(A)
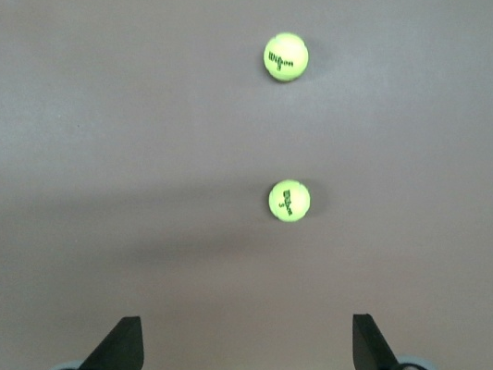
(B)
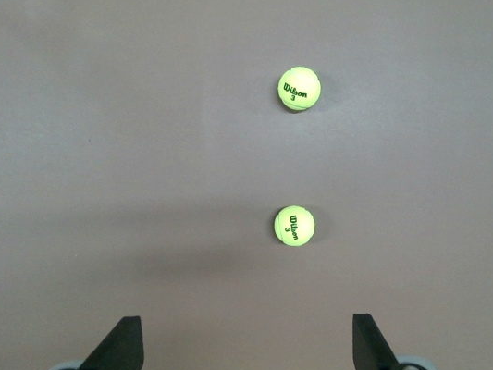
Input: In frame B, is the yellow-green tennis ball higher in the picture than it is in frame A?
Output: yes
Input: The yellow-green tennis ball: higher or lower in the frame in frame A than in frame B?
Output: lower
